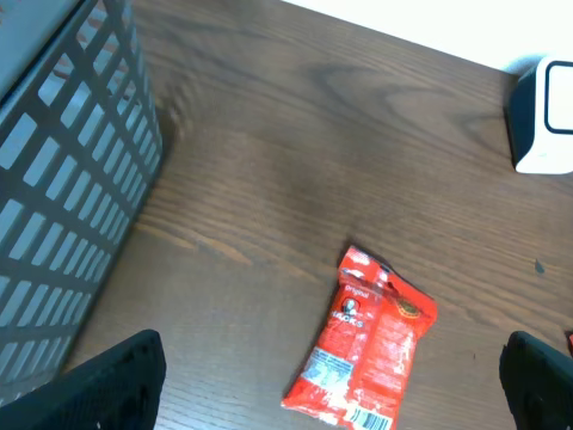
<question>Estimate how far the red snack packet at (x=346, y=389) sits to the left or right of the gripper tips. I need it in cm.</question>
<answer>1.6 centimeters to the right</answer>
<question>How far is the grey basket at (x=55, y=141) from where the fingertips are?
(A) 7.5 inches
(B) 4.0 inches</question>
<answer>(A) 7.5 inches</answer>
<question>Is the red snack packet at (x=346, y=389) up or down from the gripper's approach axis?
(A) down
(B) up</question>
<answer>(A) down</answer>
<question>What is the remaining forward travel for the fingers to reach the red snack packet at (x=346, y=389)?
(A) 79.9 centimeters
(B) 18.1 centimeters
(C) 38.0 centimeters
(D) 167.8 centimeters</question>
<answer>(B) 18.1 centimeters</answer>
